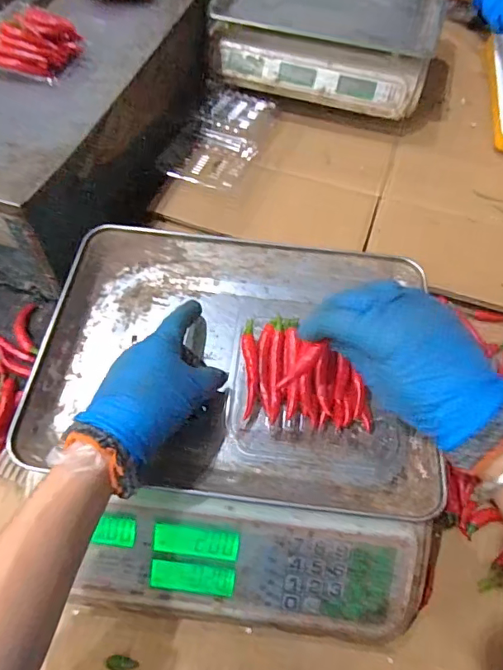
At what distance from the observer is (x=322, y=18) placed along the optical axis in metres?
0.789

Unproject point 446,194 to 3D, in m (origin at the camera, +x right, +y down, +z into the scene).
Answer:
(0.272, -0.197, 0.676)

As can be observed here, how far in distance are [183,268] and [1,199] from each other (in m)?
0.182

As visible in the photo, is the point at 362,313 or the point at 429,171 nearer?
the point at 362,313

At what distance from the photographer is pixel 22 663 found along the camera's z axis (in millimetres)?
281

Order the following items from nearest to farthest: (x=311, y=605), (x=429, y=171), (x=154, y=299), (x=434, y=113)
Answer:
1. (x=311, y=605)
2. (x=154, y=299)
3. (x=429, y=171)
4. (x=434, y=113)

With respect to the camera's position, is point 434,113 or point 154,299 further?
point 434,113

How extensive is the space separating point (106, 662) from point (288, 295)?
347mm

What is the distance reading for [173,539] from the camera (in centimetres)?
40.2

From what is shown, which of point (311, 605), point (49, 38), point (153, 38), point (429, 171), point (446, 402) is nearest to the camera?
point (446, 402)

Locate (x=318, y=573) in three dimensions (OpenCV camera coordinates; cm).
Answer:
(5.3, 18.9, 39.9)

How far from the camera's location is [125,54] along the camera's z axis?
571 mm

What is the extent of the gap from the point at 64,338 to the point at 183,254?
0.138 meters

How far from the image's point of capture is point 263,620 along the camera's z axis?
407mm

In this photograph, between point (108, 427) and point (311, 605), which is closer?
point (108, 427)

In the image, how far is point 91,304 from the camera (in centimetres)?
44.7

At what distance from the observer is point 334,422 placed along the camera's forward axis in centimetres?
39.4

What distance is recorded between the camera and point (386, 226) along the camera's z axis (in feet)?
2.108

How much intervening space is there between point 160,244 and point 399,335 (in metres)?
0.266

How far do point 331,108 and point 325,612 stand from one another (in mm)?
659

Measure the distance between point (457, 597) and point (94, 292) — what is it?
0.424 metres

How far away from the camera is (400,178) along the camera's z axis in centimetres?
68.6

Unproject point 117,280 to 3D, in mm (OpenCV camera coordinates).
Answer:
(-128, -53, 461)
